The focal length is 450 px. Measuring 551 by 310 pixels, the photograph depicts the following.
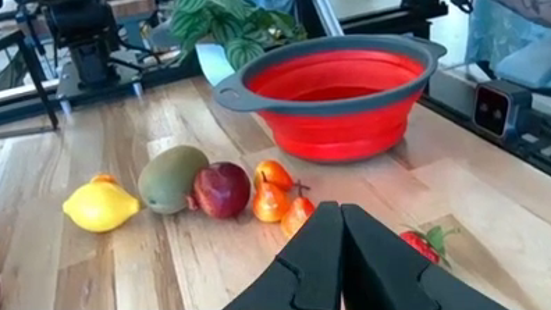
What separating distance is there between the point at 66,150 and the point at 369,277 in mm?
581

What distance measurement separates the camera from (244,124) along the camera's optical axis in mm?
568

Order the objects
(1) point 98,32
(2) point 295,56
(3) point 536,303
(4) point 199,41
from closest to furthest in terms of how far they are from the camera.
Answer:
(3) point 536,303 < (2) point 295,56 < (4) point 199,41 < (1) point 98,32

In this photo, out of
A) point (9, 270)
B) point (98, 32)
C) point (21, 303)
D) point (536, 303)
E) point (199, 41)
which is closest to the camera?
point (536, 303)

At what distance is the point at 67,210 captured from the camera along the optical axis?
40.6cm

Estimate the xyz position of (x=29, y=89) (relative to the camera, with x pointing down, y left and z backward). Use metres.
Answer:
(-0.114, 0.427, -0.806)

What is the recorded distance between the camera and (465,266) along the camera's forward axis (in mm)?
301

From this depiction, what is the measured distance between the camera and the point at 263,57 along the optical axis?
0.503 metres

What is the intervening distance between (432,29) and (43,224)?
74.9cm

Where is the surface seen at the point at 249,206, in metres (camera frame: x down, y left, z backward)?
(0.046, 0.022, -0.407)

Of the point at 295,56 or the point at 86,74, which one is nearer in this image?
the point at 295,56

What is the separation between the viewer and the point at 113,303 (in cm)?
32.7

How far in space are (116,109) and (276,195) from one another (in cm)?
40.4

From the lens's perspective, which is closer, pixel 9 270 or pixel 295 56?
pixel 9 270

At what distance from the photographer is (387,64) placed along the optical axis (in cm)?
48.8

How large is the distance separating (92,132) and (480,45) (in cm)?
269.8

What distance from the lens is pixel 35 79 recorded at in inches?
24.34

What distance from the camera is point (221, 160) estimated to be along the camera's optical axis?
19.46 inches

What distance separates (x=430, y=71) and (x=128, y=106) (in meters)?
0.462

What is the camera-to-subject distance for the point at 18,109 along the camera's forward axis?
712mm

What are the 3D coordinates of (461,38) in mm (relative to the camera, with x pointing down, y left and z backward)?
(-770, -1224, -2891)

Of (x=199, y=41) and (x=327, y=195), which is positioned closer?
(x=327, y=195)
